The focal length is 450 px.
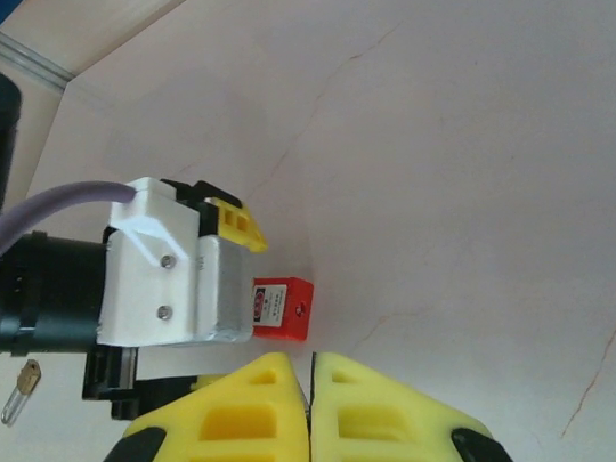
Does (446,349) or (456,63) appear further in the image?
(456,63)

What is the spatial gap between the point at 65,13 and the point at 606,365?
0.823 meters

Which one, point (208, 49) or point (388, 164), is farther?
point (208, 49)

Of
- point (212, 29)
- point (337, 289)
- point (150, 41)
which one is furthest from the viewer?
point (150, 41)

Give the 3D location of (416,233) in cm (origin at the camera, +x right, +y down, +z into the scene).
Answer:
(6.5, 0.1, 26.9)

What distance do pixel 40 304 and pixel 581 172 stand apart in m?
0.264

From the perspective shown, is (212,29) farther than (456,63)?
Yes

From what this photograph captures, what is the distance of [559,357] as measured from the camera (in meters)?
0.203

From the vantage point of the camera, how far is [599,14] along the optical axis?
24.3 cm

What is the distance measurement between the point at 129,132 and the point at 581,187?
52.0 cm

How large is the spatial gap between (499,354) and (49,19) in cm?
81.9

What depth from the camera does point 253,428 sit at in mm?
74

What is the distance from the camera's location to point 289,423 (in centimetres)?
6.5

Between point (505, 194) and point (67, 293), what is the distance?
0.225 meters

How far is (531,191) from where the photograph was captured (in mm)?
236

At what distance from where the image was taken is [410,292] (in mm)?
259

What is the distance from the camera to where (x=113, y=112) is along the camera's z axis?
0.632 metres

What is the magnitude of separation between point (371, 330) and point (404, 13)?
0.238 m

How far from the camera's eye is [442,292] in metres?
0.248

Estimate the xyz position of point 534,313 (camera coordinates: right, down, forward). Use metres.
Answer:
(0.108, 0.039, 0.216)

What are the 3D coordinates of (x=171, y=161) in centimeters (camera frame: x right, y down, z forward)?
(-14.7, -7.5, 47.8)

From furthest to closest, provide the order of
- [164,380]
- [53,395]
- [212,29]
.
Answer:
[212,29] > [53,395] > [164,380]

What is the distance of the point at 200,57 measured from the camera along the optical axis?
521 millimetres
